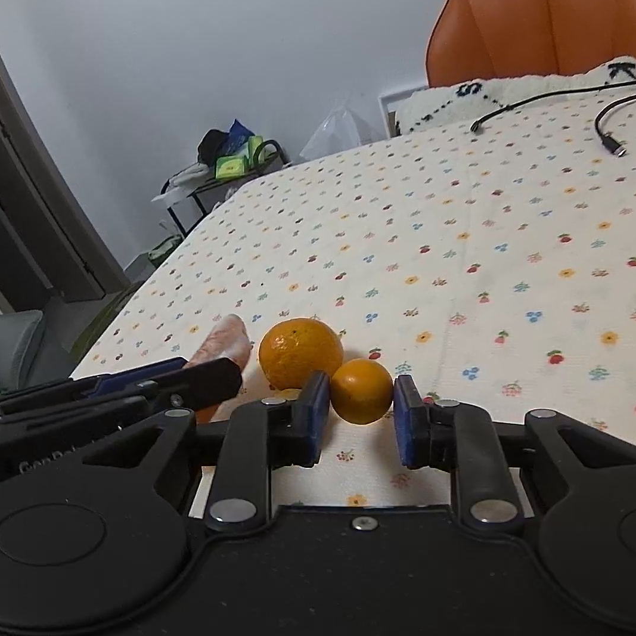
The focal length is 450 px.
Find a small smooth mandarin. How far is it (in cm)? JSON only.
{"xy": [362, 391], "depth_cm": 13.2}
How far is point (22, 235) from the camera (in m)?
2.51
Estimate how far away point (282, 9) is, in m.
1.49
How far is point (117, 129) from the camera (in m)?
2.03
